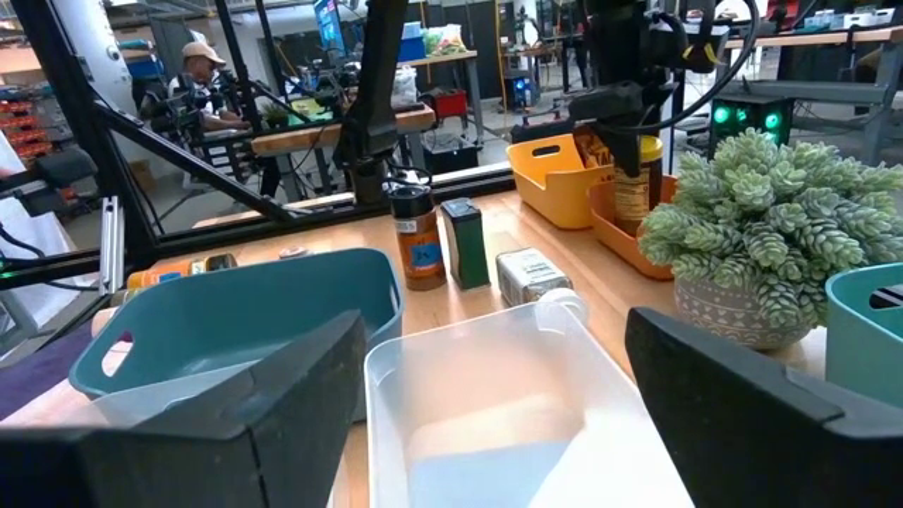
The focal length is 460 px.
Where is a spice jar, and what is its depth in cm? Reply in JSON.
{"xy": [409, 196], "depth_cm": 45.5}
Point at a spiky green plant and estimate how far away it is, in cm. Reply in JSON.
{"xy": [779, 219], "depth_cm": 27.1}
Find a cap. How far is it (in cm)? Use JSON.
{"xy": [202, 50], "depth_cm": 242.0}
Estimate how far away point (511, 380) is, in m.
0.305
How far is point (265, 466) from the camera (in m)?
0.062
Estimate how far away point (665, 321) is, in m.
0.094
